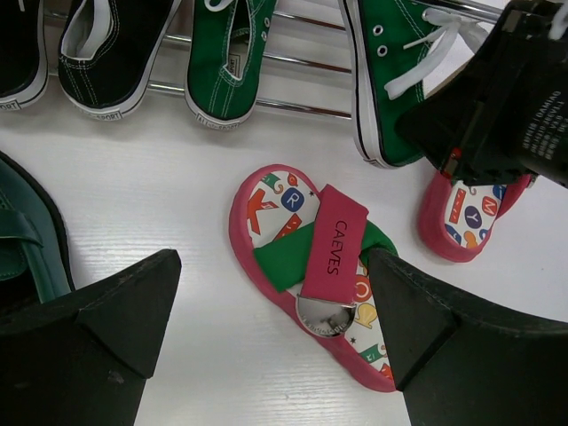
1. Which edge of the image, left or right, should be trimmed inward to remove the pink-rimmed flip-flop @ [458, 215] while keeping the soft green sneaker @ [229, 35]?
right
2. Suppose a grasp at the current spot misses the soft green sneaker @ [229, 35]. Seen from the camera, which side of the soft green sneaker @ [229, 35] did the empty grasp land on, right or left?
right
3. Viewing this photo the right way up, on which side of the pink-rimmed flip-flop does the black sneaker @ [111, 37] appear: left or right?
left
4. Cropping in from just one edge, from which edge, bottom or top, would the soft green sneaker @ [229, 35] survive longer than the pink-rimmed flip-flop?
bottom
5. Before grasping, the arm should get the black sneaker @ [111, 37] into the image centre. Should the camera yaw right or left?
left
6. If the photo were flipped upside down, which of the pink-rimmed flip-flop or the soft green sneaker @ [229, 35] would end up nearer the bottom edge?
the soft green sneaker
